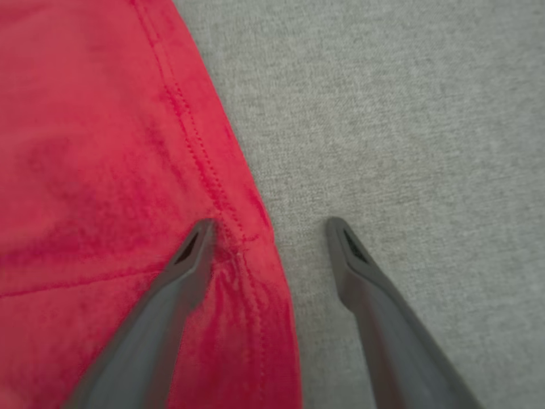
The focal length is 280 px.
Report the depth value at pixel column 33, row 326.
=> ~8.9 centimeters
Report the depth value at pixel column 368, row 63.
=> ~11.1 centimeters
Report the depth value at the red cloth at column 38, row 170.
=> ~10.0 centimeters
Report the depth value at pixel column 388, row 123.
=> ~10.5 centimeters
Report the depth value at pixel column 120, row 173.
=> ~10.0 centimeters
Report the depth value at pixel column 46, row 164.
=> ~10.0 centimeters
